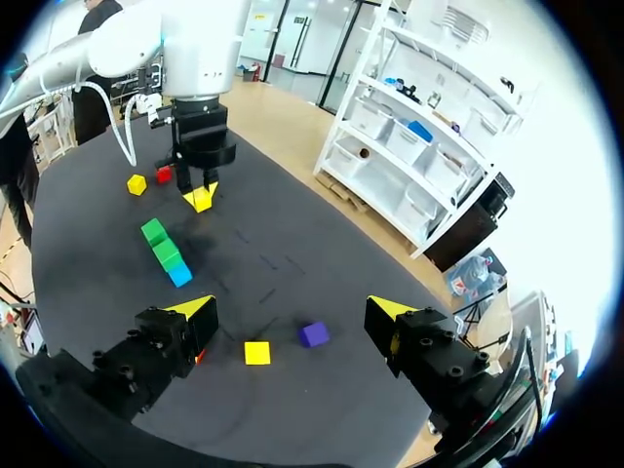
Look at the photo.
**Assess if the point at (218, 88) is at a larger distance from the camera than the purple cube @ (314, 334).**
nope

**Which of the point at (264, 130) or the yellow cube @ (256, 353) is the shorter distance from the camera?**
yellow cube @ (256, 353)

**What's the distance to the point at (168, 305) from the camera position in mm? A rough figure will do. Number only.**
242

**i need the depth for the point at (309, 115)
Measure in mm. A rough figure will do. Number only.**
2749

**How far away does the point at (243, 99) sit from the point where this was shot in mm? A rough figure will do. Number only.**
2564

